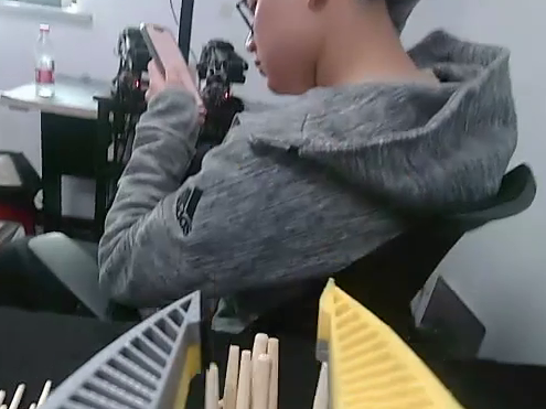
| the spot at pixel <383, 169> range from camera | 17.9 in |
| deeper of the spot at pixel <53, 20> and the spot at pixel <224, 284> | the spot at pixel <53, 20> |
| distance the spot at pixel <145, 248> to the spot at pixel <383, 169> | 10.5 in |
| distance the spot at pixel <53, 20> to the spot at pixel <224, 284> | 66.0 in |
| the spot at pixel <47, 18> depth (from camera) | 70.8 in |
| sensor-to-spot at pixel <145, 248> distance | 21.4 in |
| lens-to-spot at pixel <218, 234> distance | 19.6 in |
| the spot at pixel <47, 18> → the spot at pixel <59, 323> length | 64.9 in |
